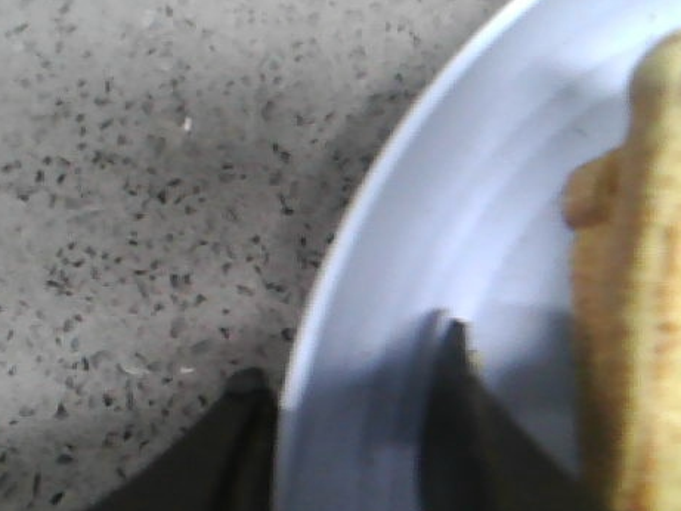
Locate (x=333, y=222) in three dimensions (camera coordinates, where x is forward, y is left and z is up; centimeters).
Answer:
(13.8, 0.1, 0.6)

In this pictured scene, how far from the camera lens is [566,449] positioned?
13.3cm

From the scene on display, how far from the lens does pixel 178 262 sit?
0.442 ft

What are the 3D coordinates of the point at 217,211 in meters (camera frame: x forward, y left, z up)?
(0.137, 0.023, 0.008)

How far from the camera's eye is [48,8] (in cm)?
13.9

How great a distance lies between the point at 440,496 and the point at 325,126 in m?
0.071

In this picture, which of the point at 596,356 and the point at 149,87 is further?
the point at 149,87

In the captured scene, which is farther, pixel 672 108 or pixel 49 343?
pixel 49 343

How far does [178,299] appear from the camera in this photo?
0.134 metres

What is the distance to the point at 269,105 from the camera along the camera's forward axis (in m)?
0.140

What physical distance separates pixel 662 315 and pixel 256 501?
61mm

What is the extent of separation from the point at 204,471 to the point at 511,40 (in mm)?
79

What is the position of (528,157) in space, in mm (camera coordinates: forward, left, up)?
(131, -34, 18)

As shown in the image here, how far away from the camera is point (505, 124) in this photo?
0.411 ft

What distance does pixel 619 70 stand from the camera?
13.2 centimetres

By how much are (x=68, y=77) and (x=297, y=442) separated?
0.080 meters

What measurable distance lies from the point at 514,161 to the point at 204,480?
0.079m

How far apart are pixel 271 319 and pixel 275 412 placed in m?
0.026

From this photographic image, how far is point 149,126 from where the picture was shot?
0.138 meters

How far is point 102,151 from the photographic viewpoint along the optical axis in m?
0.136

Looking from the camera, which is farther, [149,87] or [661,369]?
[149,87]
